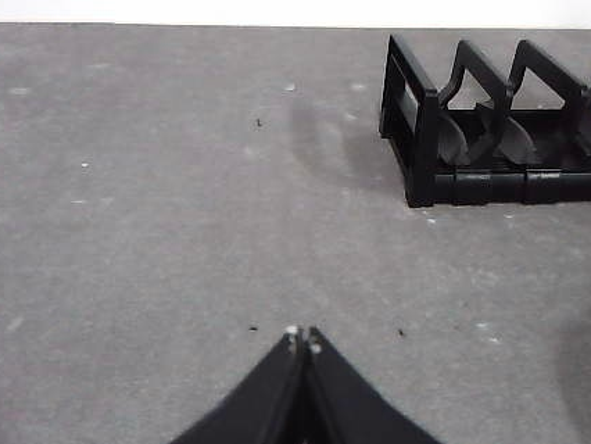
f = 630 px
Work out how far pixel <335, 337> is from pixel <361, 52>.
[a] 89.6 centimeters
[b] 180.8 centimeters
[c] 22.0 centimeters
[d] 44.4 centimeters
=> [d] 44.4 centimeters
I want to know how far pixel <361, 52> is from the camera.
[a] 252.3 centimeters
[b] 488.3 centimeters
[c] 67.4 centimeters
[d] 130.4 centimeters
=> [c] 67.4 centimeters
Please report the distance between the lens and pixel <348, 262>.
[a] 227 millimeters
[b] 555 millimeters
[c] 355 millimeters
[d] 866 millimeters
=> [c] 355 millimeters
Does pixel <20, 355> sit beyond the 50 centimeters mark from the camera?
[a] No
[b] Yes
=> [a] No
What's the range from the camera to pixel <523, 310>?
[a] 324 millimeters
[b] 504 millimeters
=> [a] 324 millimeters
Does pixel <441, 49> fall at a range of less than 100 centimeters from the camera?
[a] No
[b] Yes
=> [b] Yes
